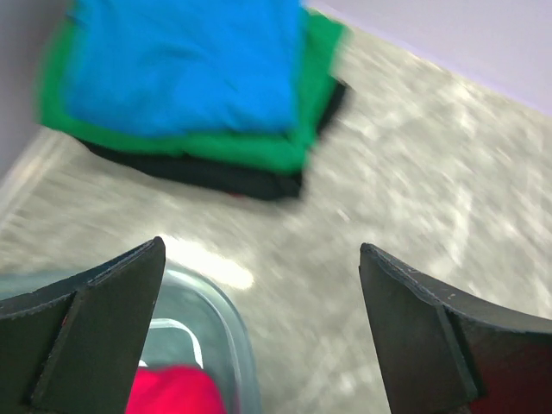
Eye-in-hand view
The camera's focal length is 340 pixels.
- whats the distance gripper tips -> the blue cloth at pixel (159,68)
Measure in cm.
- 20.6 centimetres.
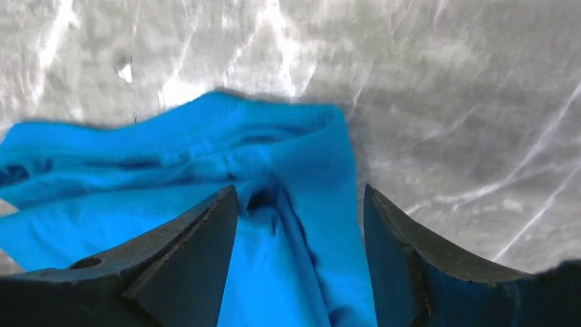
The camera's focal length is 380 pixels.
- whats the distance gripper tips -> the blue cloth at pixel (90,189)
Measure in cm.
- 13.4 centimetres.
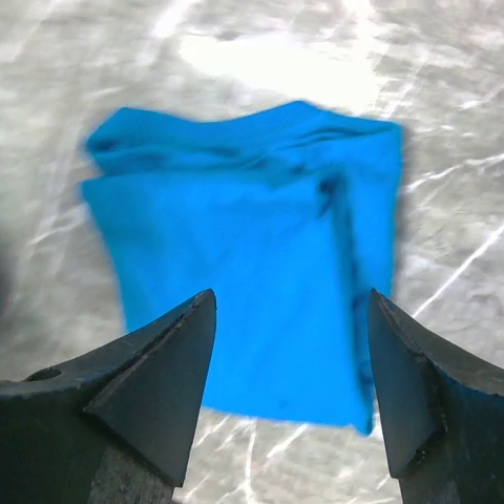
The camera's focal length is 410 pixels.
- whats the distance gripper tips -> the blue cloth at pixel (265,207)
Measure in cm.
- 12.4 centimetres.
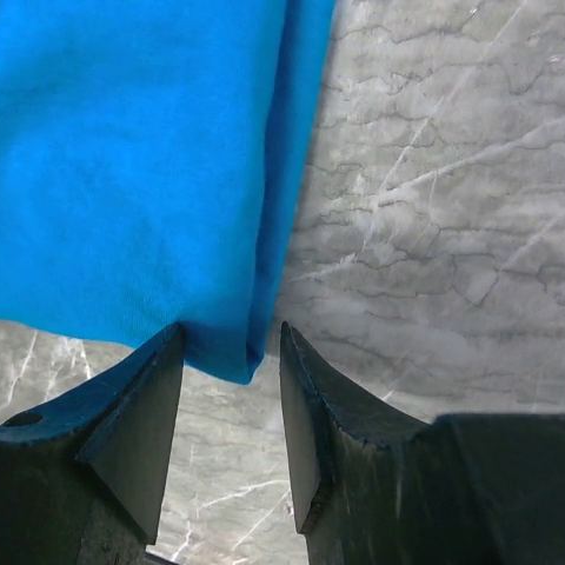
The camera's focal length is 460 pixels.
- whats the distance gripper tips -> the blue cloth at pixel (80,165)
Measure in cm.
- 7.0 centimetres.
